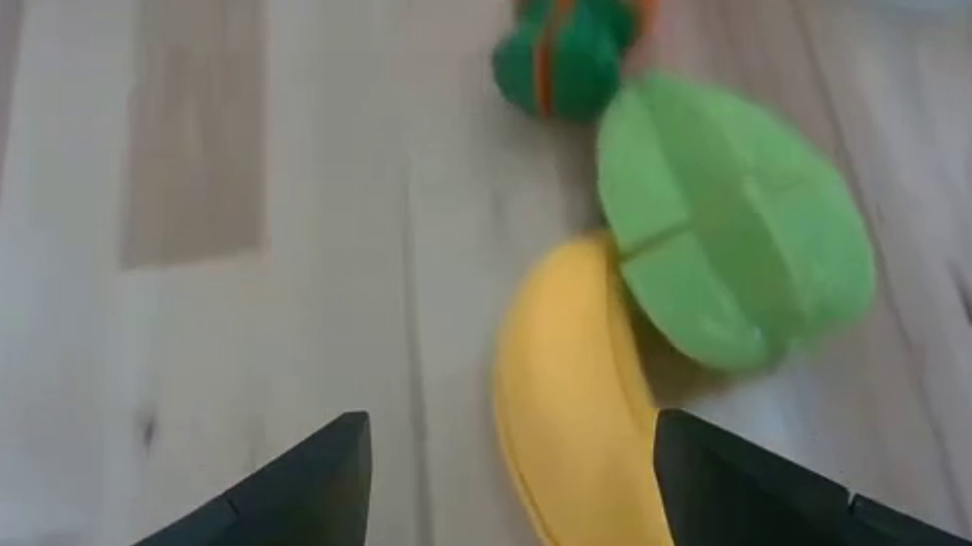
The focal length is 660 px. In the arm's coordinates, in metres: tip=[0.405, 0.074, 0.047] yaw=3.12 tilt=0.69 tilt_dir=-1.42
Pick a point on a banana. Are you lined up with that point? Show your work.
Banana: pixel (575, 402)
Where the gripper would land if it went straight down: (525, 457)
Error right in the image ≈ 0.011 m
Error up in the image ≈ 0.010 m
Image right, in the arm's axes = (cos(yaw), sin(yaw)) = (cos(3.12), sin(3.12)) = (-1.000, 0.022)
Image up, in the arm's axes = (-sin(yaw), cos(yaw)) = (-0.022, -1.000)
Move = error right × image right + error up × image up = 0.011 × (-1.000, 0.022) + 0.010 × (-0.022, -1.000) = (-0.011, -0.010) m
New position = tip + move = (0.405, 0.074) + (-0.011, -0.010) = (0.394, 0.064) m
Length of the move = √((-0.011)² + (-0.010)²) = 0.015 m
Lined up (within 0.02 m)? 0.015 < 0.02, so yes
